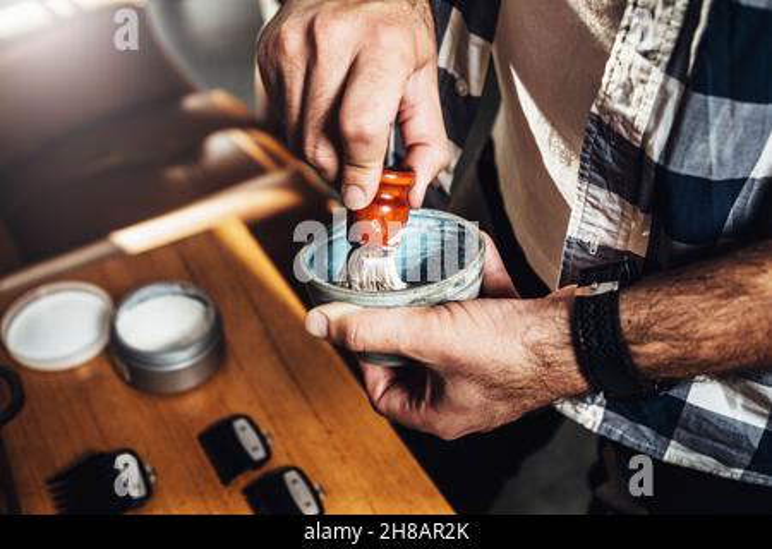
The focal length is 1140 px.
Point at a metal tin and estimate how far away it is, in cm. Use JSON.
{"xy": [175, 357], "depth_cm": 73.0}
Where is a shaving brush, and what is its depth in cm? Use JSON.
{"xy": [378, 235], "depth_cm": 58.0}
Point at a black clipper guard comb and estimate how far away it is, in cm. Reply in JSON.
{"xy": [102, 484], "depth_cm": 69.1}
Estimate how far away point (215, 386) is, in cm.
75.2
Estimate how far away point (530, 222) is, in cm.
71.9
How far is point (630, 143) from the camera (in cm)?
60.2
